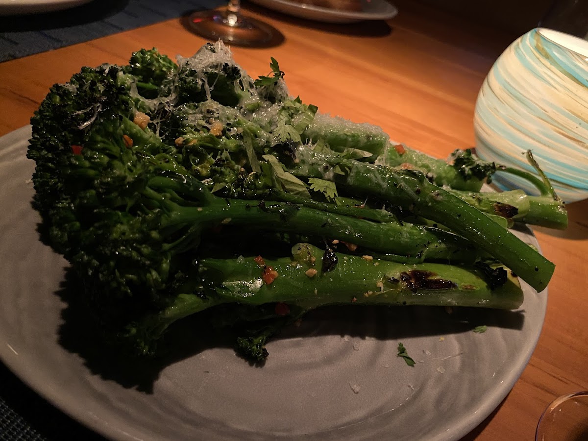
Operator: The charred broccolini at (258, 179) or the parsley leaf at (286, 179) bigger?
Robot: charred broccolini
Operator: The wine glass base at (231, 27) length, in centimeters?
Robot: 6.4
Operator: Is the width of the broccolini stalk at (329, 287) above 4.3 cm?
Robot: No.
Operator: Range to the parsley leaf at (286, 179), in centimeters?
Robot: 20.4
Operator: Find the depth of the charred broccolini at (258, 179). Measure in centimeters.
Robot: 19.5
